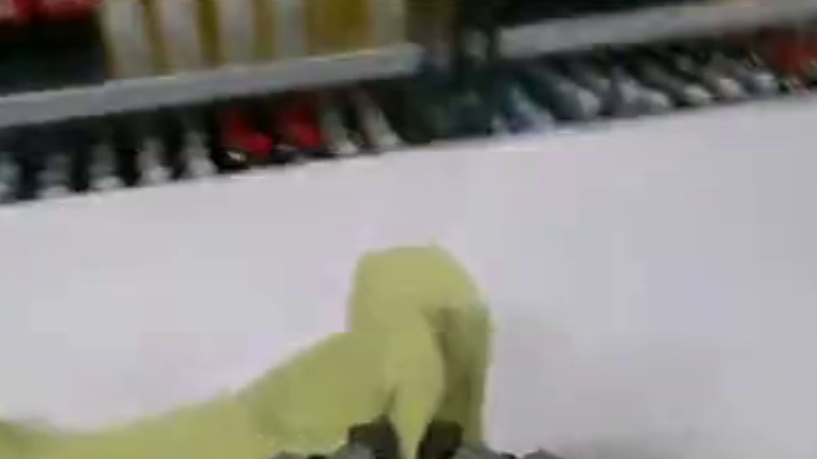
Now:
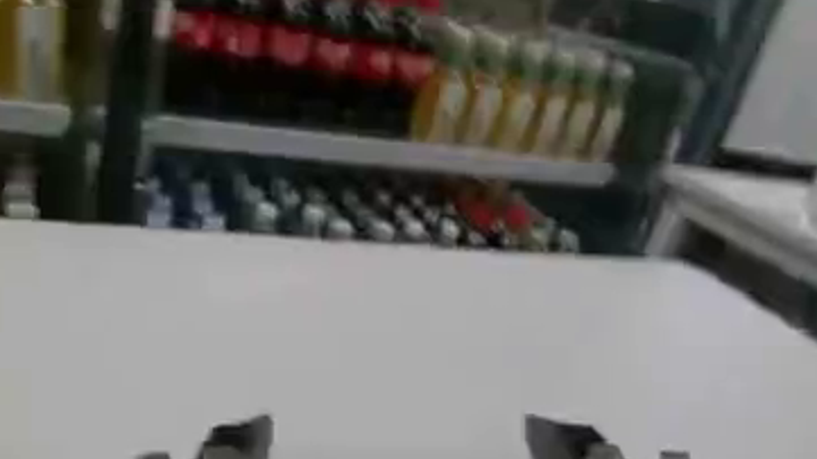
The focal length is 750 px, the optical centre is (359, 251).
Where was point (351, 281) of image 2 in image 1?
[780, 135]
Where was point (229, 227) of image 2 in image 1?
[557, 121]
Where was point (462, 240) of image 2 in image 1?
[781, 89]
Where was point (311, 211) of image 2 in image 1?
[625, 90]
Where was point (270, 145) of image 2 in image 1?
[588, 38]
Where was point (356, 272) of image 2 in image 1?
[778, 127]
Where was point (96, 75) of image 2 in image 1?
[445, 11]
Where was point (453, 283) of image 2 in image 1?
out of view
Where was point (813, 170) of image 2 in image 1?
out of view
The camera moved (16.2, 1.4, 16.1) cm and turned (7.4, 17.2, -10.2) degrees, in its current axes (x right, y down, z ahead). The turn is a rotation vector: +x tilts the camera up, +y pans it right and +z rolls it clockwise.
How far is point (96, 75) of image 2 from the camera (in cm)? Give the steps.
In image 1: (445, 11)
Lens distortion: small
Without the rotation = (445, 11) rotated by (-7.4, -17.2, 10.2) degrees = (252, 112)
Disparity in x = 252 − 96 = 156 px
Pixels from centre = 252 − 359 = -107 px
Depth = (focal length × move right − pixels from centre × move ahead) ÷ disparity = (750 × 16.2 − (-107) × 16.1) ÷ 156 = (12150 − (-1722.7)) ÷ 156 = 13872.7 ÷ 156 = 88.9 cm
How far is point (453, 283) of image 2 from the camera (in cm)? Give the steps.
In image 1: out of view, so can't triangulate
Depth ≈ 58.5 cm
